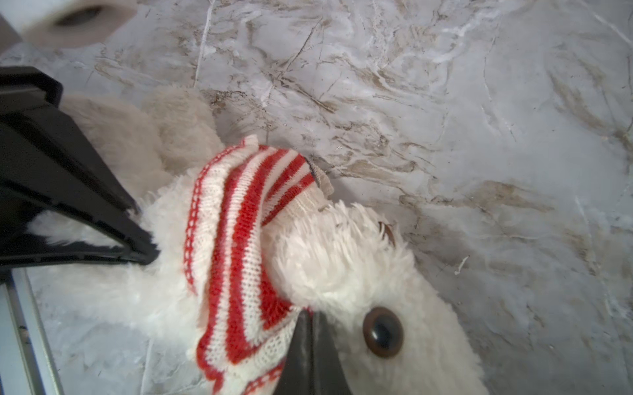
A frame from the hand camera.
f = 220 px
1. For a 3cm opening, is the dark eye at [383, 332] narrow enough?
yes
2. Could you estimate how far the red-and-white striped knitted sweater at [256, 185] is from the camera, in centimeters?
11.4cm
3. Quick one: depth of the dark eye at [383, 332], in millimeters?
81mm
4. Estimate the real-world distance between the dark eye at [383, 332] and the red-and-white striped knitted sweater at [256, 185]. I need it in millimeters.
82mm
